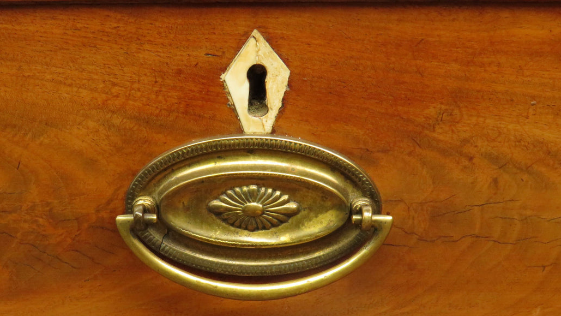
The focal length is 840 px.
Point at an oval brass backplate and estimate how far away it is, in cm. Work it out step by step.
Position in the image: (252, 213)
Edges: (118, 217), (389, 217)
Size in the image = 389 - 118 = 271 px
Actual size ~ 9.2 cm
Distance = focal length * actual size / size in the image = 840 * 9.2 / 271 = 28.5 cm
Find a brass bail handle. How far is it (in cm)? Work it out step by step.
Position in the image: (251, 289)
Edges: (128, 246), (369, 256)
Size in the image = sqrt((369 - 128)**2 + (256 - 246)**2) = 241 px
Actual size ~ 8.2 cm
Distance = focal length * actual size / size in the image = 840 * 8.2 / 241 = 28.6 cm
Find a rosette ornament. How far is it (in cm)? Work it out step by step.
Position in the image: (254, 208)
Edges: (207, 206), (300, 208)
Size in the image = sqrt((300 - 207)**2 + (208 - 206)**2) = 93 px
Actual size ~ 3.1 cm
Distance = focal length * actual size / size in the image = 840 * 3.1 / 93 = 28.0 cm
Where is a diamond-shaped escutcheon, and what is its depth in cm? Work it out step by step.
Position in the image: (256, 84)
Edges: (254, 29), (257, 132)
Size in the image = sqrt((257 - 254)**2 + (132 - 29)**2) = 103 px
Actual size ~ 3.5 cm
Distance = focal length * actual size / size in the image = 840 * 3.5 / 103 = 28.5 cm
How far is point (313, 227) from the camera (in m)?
0.287
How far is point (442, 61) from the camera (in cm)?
28.3
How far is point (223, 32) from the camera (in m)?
0.281
